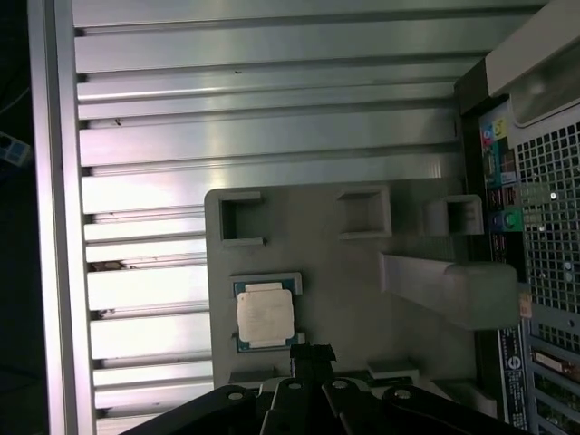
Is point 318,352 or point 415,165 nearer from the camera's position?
point 318,352

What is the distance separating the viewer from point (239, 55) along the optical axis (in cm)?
30.4

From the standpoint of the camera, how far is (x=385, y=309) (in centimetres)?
29.5

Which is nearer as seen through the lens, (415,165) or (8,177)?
(415,165)

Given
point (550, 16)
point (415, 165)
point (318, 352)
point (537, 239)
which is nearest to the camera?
point (318, 352)

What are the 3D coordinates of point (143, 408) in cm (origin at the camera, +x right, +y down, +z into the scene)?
(-12.1, 15.4, 29.2)

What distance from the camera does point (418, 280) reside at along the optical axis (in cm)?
22.1

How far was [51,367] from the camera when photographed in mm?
287

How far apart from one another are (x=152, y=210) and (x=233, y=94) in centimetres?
11.9

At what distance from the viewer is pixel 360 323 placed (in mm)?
294

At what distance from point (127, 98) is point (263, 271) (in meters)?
0.185

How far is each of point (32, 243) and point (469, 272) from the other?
4.184 feet

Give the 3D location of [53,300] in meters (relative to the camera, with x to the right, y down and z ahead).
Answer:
(-0.192, 0.064, 0.289)

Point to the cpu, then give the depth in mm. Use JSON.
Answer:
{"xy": [264, 315], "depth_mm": 276}

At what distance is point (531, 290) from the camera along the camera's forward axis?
0.247 metres

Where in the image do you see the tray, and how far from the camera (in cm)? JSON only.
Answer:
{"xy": [344, 263], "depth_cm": 29.5}

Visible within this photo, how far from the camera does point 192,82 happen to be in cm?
30.2

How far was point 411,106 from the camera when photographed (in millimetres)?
308
